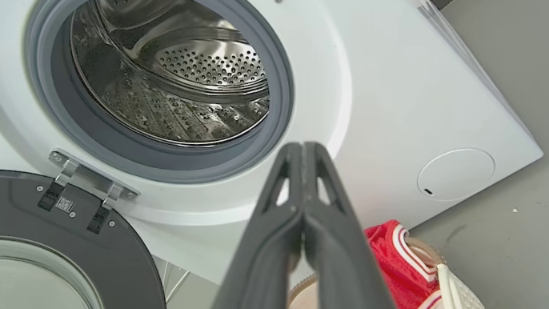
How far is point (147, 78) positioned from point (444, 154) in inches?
27.20

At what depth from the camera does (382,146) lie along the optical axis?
552 millimetres

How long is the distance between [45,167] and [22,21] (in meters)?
0.243

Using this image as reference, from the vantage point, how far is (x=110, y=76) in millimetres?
801

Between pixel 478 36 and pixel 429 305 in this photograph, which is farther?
pixel 478 36

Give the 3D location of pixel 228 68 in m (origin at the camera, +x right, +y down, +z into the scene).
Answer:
(-0.110, -0.204, 0.932)

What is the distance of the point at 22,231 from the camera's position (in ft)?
1.818

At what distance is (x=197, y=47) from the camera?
904mm

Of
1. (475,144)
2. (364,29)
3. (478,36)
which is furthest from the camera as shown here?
(478,36)

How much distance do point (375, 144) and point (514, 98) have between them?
1.104 ft

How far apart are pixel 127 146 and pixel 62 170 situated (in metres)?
0.107

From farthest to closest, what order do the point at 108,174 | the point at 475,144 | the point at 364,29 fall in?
1. the point at 108,174
2. the point at 475,144
3. the point at 364,29

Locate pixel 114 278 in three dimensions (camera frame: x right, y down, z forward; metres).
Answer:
(-0.235, 0.182, 0.605)

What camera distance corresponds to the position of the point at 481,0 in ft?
2.958

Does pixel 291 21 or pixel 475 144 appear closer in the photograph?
pixel 291 21

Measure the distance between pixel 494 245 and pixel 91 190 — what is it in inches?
24.69

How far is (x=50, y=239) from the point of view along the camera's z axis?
0.571 metres

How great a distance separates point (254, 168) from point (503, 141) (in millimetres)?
366

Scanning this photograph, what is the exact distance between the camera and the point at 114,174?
0.645m

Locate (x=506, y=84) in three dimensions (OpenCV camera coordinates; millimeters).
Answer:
(438, -133, 719)

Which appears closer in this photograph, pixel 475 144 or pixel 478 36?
pixel 475 144

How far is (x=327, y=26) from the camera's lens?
0.451 metres

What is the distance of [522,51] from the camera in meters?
0.730
